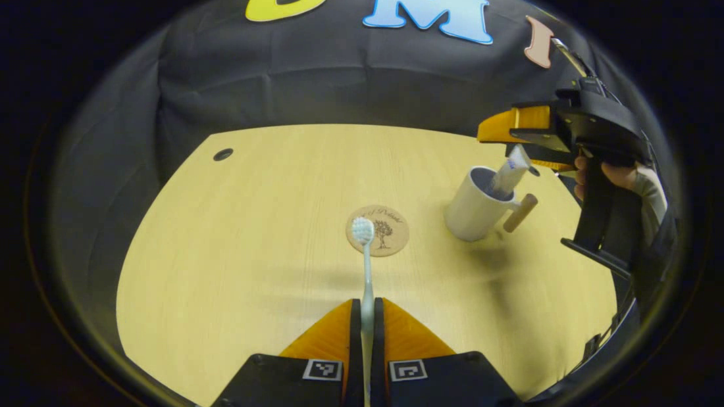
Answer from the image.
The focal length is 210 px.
**Question:** How far off is the spot at <523, 229> from the spot at <363, 154> (m)? A rough figure will do. Leave out the unit.
**Answer:** 0.43

**Question:** Is the spot at <523, 229> nearer to the camera than the spot at <363, 154>, or the other way round?
**Answer:** spot at <523, 229>

**Question:** I'd like the distance from the camera to the spot at <327, 194>. (Unit: m) A rough figure will do. Leave out the unit.
**Answer:** 0.40

**Question:** The spot at <373, 101> or the spot at <391, 176>, farther from camera?
**Answer:** spot at <373, 101>

**Question:** How far is the spot at <405, 73> from where the picture was taken (m)? A rough figure will do. Leave out the unit.
**Answer:** 0.52

**Question:** Where along the depth axis is the spot at <502, 150>, counting from the camera (m)? A rough figure will do. Leave out the unit.
**Answer:** 0.60

**Question:** How far do you reckon the spot at <391, 176> is from the spot at <373, 101> (m)? A rough figure will do. Leave out the unit.
**Answer:** 0.35

